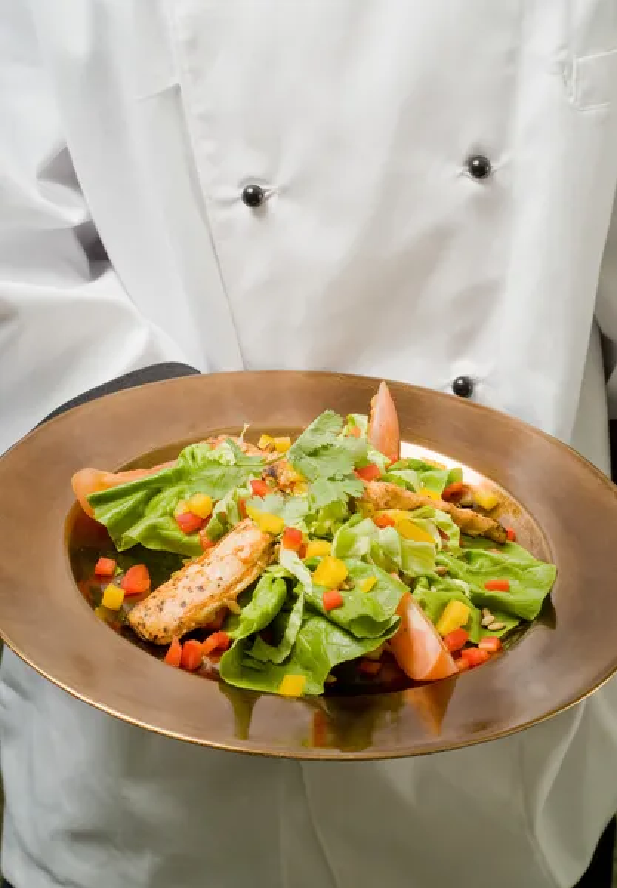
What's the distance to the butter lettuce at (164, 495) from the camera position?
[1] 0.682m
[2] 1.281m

[1]

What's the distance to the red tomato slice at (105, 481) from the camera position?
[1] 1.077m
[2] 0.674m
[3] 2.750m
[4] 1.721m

[2]

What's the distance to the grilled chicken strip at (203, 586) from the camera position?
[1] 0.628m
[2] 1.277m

[1]

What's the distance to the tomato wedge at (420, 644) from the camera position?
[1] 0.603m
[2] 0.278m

[1]

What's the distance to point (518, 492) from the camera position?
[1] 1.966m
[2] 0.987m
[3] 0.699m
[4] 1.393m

[3]

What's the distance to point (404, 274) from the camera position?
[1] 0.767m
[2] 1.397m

[1]

